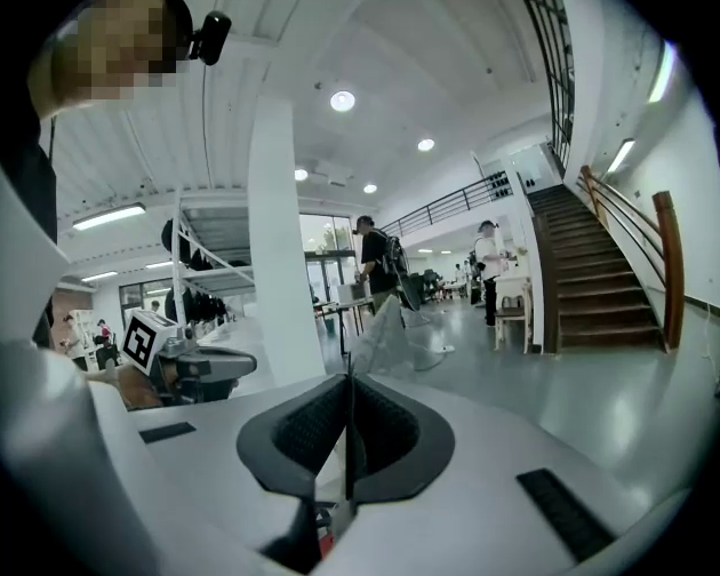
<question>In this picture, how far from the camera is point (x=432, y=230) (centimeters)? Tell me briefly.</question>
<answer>Measured from the camera, point (x=432, y=230) is 520.9cm away.</answer>
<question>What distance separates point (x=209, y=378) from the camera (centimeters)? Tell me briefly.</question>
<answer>In this image, the depth of point (x=209, y=378) is roughly 16.3cm.</answer>
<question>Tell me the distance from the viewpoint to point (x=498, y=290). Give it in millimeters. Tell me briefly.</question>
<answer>In this image, the depth of point (x=498, y=290) is roughly 1723mm.</answer>
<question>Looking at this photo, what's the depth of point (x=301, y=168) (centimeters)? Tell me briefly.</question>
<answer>Along the camera's viewing axis, point (x=301, y=168) is 453.7cm out.</answer>
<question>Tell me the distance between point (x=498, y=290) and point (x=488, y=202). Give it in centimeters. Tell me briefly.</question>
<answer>The distance from point (x=498, y=290) to point (x=488, y=202) is 362.9cm.</answer>
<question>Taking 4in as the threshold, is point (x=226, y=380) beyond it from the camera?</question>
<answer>Yes</answer>
